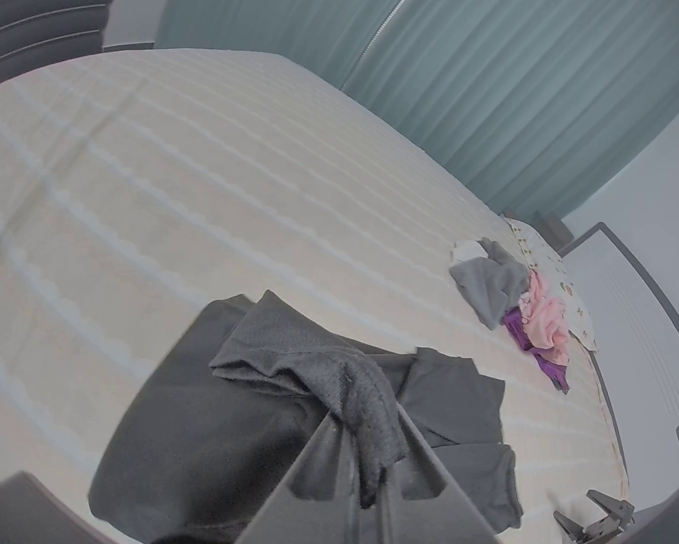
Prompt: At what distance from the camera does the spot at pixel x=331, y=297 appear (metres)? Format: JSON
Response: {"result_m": 0.286}

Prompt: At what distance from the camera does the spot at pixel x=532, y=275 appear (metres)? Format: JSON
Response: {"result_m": 0.463}

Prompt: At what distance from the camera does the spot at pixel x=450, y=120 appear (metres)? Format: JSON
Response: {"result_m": 1.235}

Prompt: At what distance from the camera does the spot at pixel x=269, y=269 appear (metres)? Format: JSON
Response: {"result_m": 0.267}

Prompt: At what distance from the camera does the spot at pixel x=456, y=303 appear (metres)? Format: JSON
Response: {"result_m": 0.414}

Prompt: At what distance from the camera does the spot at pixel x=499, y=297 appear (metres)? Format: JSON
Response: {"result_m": 0.423}

